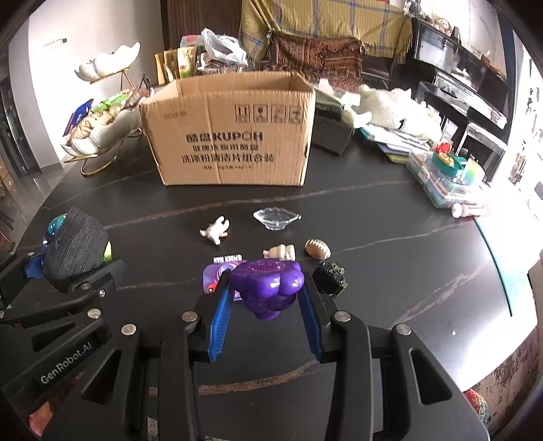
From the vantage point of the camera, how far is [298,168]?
29.5 cm

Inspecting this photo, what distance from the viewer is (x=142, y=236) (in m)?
0.261

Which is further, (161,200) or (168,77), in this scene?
(168,77)

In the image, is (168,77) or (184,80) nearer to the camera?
(184,80)

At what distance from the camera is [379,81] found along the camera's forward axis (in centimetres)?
119.9

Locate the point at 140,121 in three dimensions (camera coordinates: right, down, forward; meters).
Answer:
(-0.292, -0.232, 0.382)

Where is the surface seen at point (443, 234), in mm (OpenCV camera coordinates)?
(300, 24, 258)

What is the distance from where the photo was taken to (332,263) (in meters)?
0.237

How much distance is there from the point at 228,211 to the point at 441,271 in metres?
0.327

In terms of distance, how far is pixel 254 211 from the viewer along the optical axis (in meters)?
0.291

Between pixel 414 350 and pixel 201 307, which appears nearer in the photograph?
pixel 414 350

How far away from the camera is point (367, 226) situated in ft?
0.896

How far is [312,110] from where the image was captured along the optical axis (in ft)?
0.751

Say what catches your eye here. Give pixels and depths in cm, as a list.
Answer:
- toy football [317, 248]: 23.0 cm
- purple grape toy [268, 288]: 9.1 cm
- black toy truck [329, 276]: 19.6 cm

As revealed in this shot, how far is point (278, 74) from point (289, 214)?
0.254m

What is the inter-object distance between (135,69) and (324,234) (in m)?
3.453

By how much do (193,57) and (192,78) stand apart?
51.56 inches

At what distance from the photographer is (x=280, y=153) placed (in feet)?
0.902
